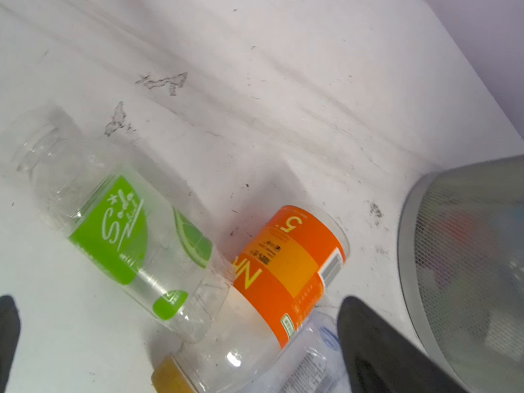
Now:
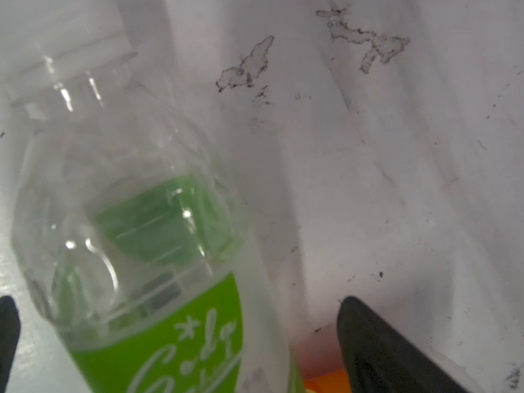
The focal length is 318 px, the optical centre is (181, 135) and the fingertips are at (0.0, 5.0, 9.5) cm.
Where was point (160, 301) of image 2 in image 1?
[98, 194]
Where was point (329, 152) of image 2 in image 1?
[178, 138]
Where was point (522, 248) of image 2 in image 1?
[318, 135]
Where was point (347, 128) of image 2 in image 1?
[181, 123]
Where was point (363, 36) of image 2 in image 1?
[163, 81]
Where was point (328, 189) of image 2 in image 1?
[189, 155]
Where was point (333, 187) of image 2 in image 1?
[191, 153]
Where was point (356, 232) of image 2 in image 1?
[218, 169]
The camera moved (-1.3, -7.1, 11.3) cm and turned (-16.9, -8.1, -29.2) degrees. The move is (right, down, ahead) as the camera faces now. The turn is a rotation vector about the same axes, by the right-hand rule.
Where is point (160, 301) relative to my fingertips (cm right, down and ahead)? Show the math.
In image 1: (98, 194)
Lens distortion: small
Corrected for the turn = (98, 194) rotated by (16.9, 8.1, 29.2) degrees = (148, 67)
Disparity in y = 67 − 301 = -234 px
Pixels from centre = 67 − 135 = -68 px
Depth = (focal length × move down − pixels from centre × move ahead) / disparity = (318 × (-7.1) − (-68) × 11.3) / (-234) = (-2257.8 − (-768.4)) / (-234) = -1489.4 / (-234) = 6.4 cm
Right of the camera ≈ -0.4 cm
Down from the camera ≈ 3.1 cm
From the fingertips = (right, down, depth) − fingertips = (-0.4, 3.1, 6.4) − (0.0, 5.0, 9.5) = (-0.4, -1.9, -3.1) cm
Would the fingertips close on that exact spot? no
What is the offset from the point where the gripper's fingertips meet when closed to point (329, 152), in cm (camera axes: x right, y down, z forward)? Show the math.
In image 1: (178, 138)
Lens distortion: small
Corrected for the turn = (178, 138) rotated by (16.9, 8.1, 29.2) degrees = (246, 55)
Disparity in y = 55 − 152 = -97 px
Pixels from centre = 55 − 135 = -80 px
Depth = (focal length × move down − pixels from centre × move ahead) / disparity = (318 × (-7.1) − (-80) × 11.3) / (-97) = (-2257.8 − (-904)) / (-97) = -1353.8 / (-97) = 14.0 cm
Right of the camera = (x − centre x) × depth / focal length = (329 − 181) × 14.0 / 318 = 6.5 cm
Down from the camera = (y − centre y) × depth / focal length = (152 − 135) × 14.0 / 318 = 0.7 cm
From the fingertips = (right, down, depth) − fingertips = (6.5, 0.7, 14.0) − (0.0, 5.0, 9.5) = (6.5, -4.3, 4.5) cm
Would the fingertips close on that exact spot? no
